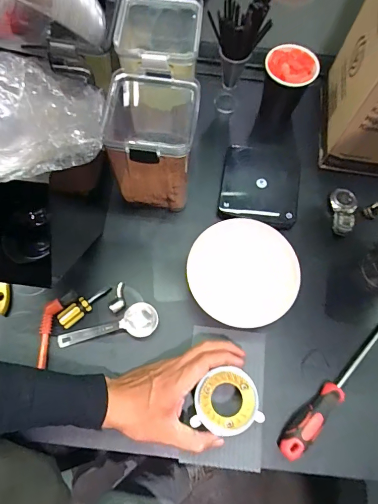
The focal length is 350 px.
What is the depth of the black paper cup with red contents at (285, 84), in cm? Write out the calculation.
Endpoints: (283, 44), (283, 123)
Actual size ≈ 12.6 cm
Apparent size = 123 - 44 = 79 px
Distance from the camera = focal length * actual size / apparent size = 350 * 12.6 / 79 = 55.8 cm
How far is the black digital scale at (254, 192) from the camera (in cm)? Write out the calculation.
Endpoints: (276, 147), (276, 229)
Actual size ≈ 13.0 cm
Apparent size = 229 - 147 = 82 px
Distance from the camera = focal length * actual size / apparent size = 350 * 13.0 / 82 = 55.5 cm
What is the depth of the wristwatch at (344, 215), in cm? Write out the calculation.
Endpoints: (343, 188), (343, 236)
Actual size ≈ 7.2 cm
Apparent size = 236 - 188 = 48 px
Distance from the camera = focal length * actual size / apparent size = 350 * 7.2 / 48 = 52.5 cm
